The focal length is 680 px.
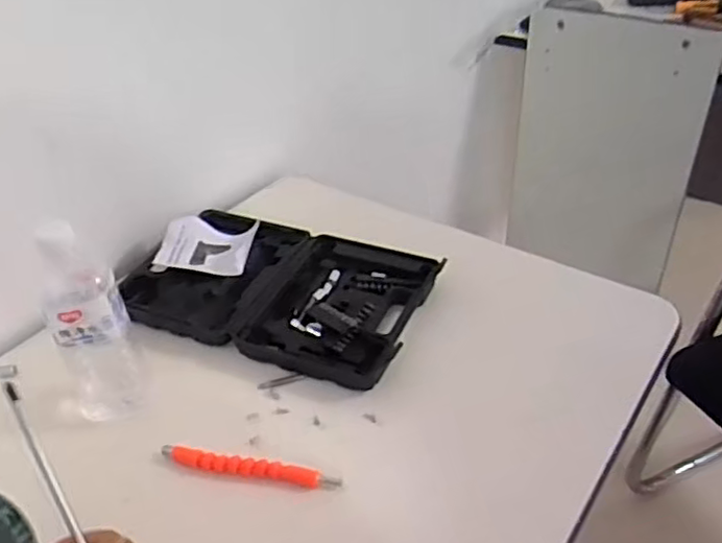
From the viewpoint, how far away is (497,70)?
143.4 cm

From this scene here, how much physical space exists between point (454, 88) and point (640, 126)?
38.2 centimetres

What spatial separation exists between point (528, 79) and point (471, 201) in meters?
0.31

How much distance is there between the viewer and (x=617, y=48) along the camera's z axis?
1.38 meters

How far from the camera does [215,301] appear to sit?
0.78 metres

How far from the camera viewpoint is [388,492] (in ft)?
1.92

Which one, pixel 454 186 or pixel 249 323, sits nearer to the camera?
pixel 249 323

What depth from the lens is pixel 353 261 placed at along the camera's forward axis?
0.82 m

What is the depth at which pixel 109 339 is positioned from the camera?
606 mm

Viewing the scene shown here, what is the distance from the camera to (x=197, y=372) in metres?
0.70

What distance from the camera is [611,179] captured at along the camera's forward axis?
4.886 feet

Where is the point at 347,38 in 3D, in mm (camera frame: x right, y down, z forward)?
(-25, -445, 1295)

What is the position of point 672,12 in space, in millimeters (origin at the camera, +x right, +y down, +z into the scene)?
(632, -526, 1379)

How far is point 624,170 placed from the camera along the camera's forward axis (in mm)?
1447

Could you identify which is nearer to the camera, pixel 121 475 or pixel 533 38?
pixel 121 475

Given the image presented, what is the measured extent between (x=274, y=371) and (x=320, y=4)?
815mm

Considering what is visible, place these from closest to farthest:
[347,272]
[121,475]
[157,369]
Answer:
[121,475] → [157,369] → [347,272]

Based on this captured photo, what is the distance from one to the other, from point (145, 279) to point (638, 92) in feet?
3.42

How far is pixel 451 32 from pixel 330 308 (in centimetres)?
83.2

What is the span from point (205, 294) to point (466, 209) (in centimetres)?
93.9

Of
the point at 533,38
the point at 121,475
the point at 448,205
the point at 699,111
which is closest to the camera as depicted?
the point at 121,475

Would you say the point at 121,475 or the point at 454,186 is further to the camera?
the point at 454,186

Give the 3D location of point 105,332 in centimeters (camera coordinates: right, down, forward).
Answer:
(-22.7, 5.4, 60.4)
